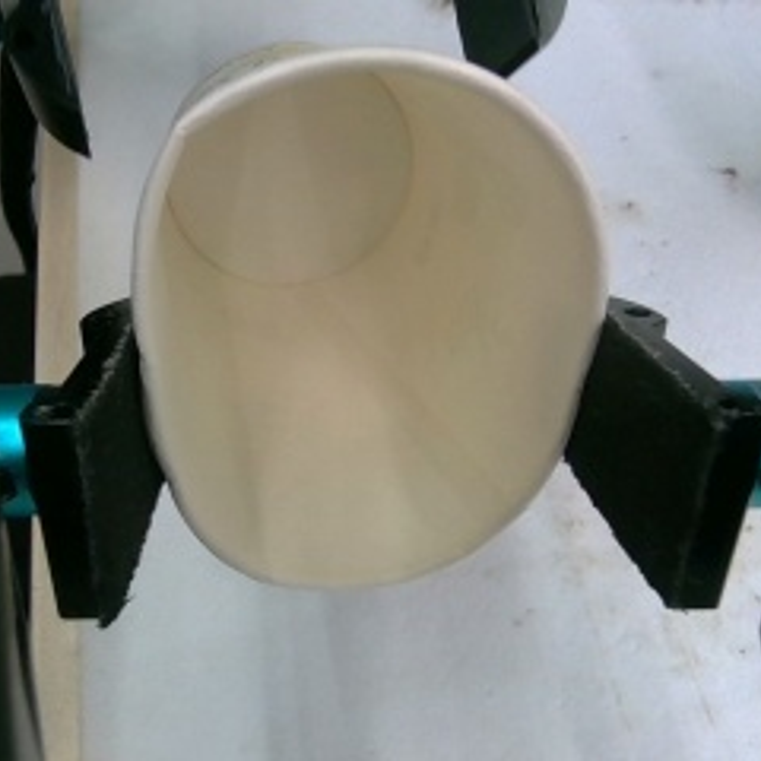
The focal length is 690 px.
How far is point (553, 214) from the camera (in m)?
0.092
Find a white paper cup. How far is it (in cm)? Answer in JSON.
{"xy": [369, 271], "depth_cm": 14.5}
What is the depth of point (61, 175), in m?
0.263
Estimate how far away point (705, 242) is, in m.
0.260
